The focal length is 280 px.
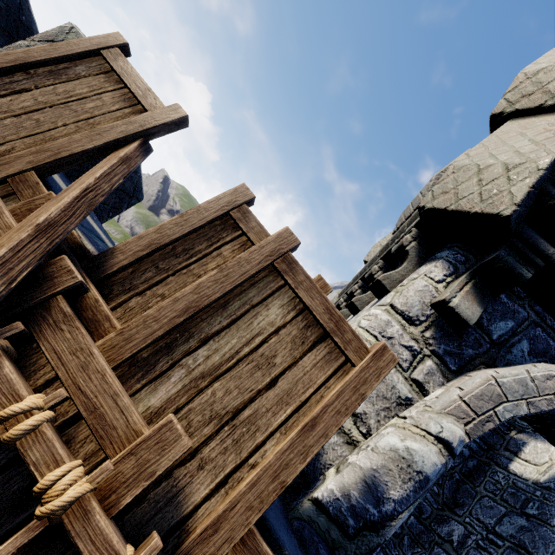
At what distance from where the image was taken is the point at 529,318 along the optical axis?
2605 millimetres

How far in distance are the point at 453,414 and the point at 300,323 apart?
1420 mm

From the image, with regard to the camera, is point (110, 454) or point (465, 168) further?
point (465, 168)

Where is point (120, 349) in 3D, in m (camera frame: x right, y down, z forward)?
(-0.82, 0.37, 1.45)

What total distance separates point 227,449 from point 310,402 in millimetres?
517

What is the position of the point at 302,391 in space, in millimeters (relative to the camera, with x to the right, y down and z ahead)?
(146, 673, 1639)

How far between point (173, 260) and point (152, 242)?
0.60ft

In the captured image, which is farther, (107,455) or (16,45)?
(16,45)

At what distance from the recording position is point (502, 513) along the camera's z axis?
457 cm

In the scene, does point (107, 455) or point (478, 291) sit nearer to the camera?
point (107, 455)

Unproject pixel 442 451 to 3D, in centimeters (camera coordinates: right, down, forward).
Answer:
(116, 122, 195)

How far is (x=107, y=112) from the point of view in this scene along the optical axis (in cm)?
223

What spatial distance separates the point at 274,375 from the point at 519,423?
7.05m

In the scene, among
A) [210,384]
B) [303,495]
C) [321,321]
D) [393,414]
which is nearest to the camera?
[210,384]

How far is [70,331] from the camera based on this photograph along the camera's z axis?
50.1 inches

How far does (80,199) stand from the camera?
1.52 m

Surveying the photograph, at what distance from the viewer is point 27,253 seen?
1201mm

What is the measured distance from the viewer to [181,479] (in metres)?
1.36

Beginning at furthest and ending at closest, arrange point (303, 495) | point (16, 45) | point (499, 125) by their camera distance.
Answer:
1. point (499, 125)
2. point (16, 45)
3. point (303, 495)

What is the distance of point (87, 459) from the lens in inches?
44.7

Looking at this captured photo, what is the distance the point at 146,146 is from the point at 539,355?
3864 millimetres

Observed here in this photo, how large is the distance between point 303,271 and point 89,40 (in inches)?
108

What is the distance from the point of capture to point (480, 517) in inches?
188
